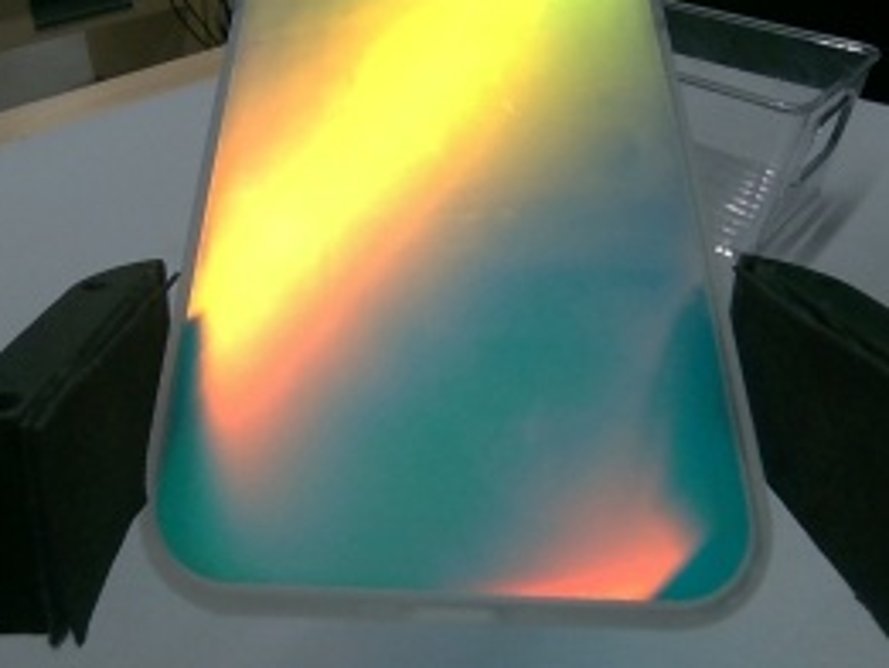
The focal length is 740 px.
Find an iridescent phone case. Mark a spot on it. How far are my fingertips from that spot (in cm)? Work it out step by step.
Where the fingertips would meet: pixel (435, 307), depth ≈ 11.4 cm
Iridescent phone case: pixel (454, 444), depth ≈ 8.5 cm
Ahead = object depth - fingertip depth = 8.5 - 11.4 = -2.9 cm
Right of the fingertips ≈ 0.0 cm
Down from the fingertips ≈ 1.4 cm
Total distance = sqrt(ahead^2 + right^2 + down^2) = sqrt((-2.9)^2 + 0.0^2 + 1.4^2) = 3.2 cm
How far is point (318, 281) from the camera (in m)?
0.091
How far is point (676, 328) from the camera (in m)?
0.087
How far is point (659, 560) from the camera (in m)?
0.078
